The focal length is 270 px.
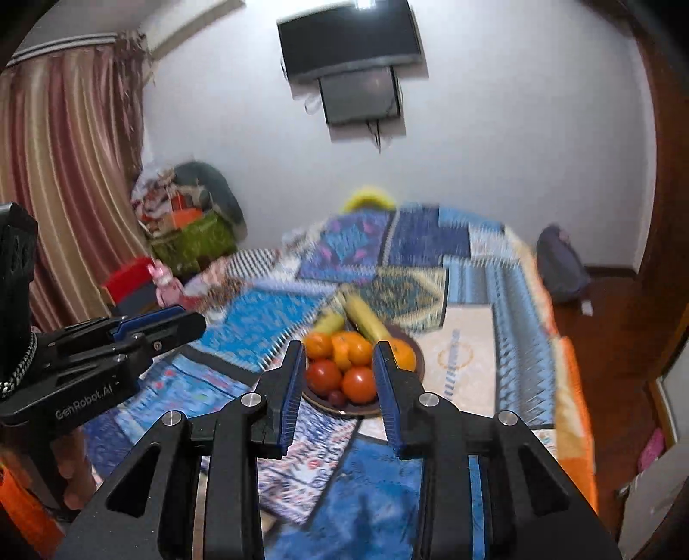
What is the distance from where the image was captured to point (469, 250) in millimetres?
569

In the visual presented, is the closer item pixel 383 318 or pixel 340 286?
pixel 383 318

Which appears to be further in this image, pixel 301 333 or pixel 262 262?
pixel 262 262

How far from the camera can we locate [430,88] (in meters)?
1.036

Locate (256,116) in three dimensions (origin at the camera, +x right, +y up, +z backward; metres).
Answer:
(-0.491, 1.042, -1.337)

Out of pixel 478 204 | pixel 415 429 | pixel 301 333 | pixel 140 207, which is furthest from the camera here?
pixel 140 207

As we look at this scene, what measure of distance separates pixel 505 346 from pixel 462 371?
2.95 inches

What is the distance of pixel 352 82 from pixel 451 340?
4.315 feet

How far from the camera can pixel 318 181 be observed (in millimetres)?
1493

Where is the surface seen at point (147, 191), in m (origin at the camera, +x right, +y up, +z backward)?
(-1.424, 0.715, -1.545)

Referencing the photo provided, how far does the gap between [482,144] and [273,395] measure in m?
1.534

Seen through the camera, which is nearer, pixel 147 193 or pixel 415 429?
pixel 415 429

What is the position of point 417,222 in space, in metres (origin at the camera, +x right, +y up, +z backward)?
(0.224, 0.175, -0.698)

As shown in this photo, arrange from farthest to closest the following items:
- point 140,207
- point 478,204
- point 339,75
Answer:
point 140,207
point 478,204
point 339,75

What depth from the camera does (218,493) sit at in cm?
4.2

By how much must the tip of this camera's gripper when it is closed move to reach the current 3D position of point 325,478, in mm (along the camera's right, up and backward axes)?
(-13, -172, -104)

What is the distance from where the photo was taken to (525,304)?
0.387 metres

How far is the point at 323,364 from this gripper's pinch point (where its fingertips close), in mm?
212

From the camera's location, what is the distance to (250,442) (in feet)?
0.203

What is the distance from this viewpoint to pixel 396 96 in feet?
3.463

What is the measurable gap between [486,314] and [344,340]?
0.255 metres

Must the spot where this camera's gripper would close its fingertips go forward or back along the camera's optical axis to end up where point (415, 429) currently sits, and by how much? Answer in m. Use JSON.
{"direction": "back", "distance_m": 0.060}

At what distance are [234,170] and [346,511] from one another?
1.834 meters

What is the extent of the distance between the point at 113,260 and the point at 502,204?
2442 mm

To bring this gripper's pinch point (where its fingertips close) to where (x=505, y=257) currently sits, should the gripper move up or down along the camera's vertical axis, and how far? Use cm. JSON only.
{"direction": "up", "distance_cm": 10.3}

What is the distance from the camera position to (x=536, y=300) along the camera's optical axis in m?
0.403

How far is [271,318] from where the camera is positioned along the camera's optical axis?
52.6 cm
